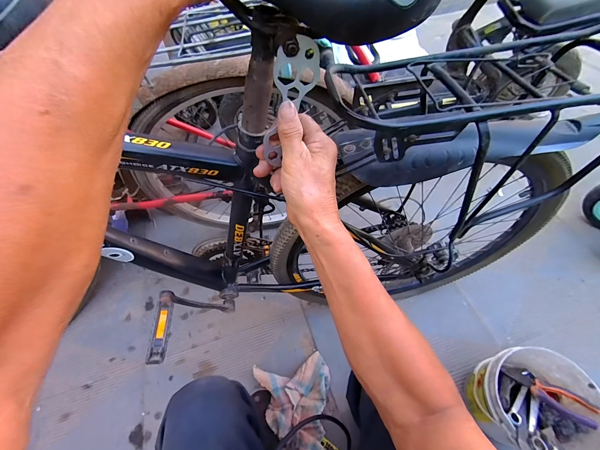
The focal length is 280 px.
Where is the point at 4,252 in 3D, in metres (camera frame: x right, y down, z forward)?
(-0.114, 0.011, 0.107)

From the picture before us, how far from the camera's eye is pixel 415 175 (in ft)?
1.249

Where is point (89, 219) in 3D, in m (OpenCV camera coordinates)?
(-0.107, -0.003, 0.140)

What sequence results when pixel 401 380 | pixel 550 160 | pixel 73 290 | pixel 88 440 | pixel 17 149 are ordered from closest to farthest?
1. pixel 17 149
2. pixel 73 290
3. pixel 401 380
4. pixel 550 160
5. pixel 88 440

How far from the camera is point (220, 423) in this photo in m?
0.349

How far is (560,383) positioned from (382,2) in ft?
2.808

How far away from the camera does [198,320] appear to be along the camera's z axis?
889 millimetres

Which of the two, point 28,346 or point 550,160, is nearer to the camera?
point 28,346

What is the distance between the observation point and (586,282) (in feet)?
2.827

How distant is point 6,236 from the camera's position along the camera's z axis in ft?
0.352

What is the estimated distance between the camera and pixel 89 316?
89.0 centimetres

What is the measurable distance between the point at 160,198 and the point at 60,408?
639 mm

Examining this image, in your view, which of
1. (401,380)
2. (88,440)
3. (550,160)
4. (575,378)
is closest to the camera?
(401,380)

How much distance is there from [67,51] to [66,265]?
97mm

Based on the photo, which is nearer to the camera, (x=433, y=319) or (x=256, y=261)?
(x=256, y=261)

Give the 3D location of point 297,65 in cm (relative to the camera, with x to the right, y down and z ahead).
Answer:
(-0.2, -14.8, 25.6)

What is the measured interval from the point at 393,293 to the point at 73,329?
101.0cm

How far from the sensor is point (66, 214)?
12.8 centimetres

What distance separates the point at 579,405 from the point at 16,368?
91.2cm

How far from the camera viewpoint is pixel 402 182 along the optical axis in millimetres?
387

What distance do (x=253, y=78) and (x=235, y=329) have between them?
2.533ft

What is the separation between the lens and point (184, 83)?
50.4 centimetres

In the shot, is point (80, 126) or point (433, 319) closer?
point (80, 126)
